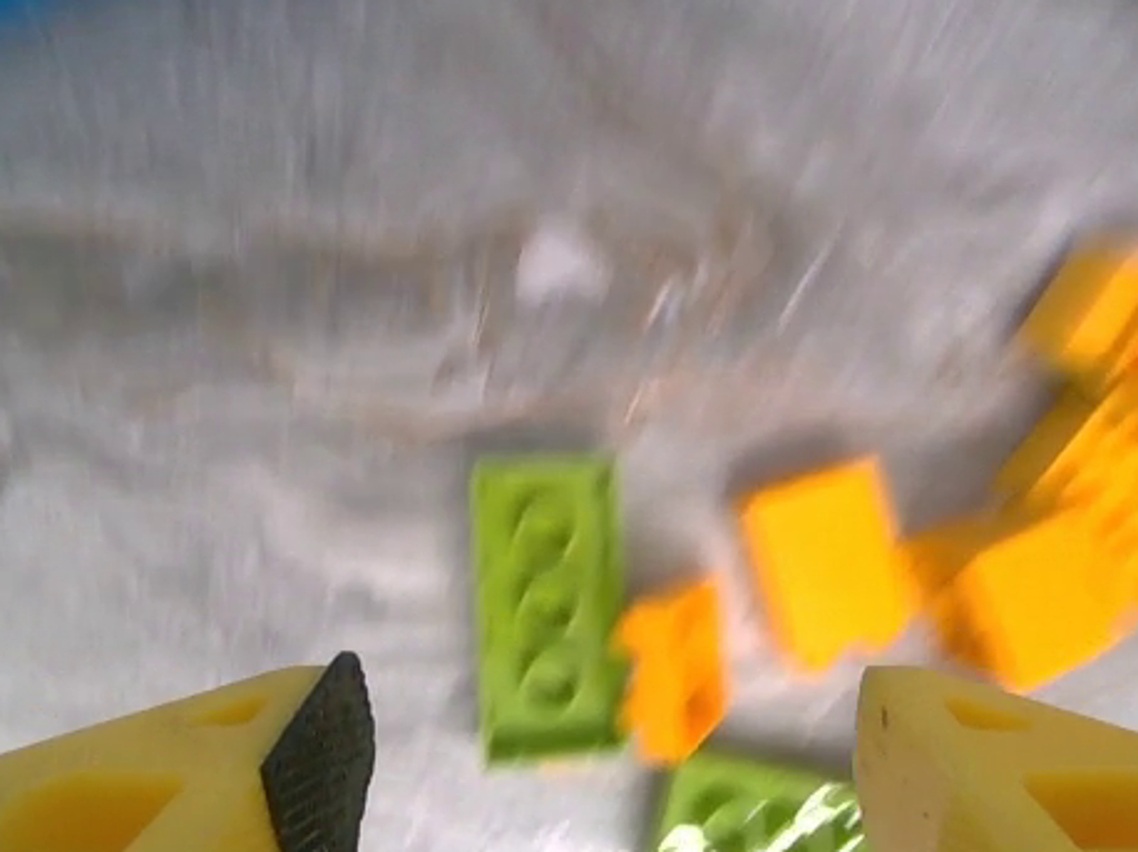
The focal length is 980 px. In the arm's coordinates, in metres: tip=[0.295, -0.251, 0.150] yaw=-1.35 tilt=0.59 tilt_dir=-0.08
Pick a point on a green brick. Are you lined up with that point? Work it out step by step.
Green brick: pixel (542, 604)
Spot straight below the gripper: (495, 581)
Error right in the picture ≈ 0.010 m
Error up in the picture ≈ -0.004 m
Picture right, in the arm's axes = (cos(yaw), sin(yaw)) = (cos(-1.35), sin(-1.35)) = (0.219, -0.976)
Picture up, in the arm's axes = (-sin(yaw), cos(yaw)) = (0.976, 0.219)
Move = error right × picture right + error up × picture up = 0.010 × (0.219, -0.976) + (-0.004) × (0.976, 0.219) = (-0.002, -0.011) m
Goal = tip + move = (0.295, -0.251) + (-0.002, -0.011) = (0.293, -0.262) m
Length of the move = √((-0.002)² + (-0.011)²) = 0.011 m
Lined up (within 0.02 m)? 0.011 < 0.02, so yes
